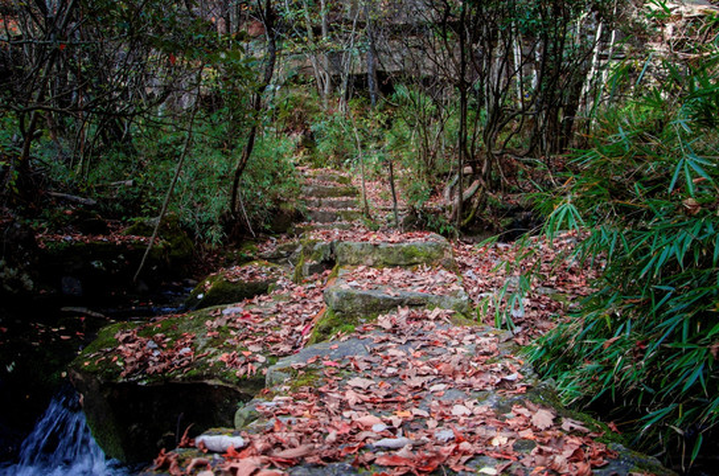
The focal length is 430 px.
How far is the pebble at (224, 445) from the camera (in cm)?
170.7
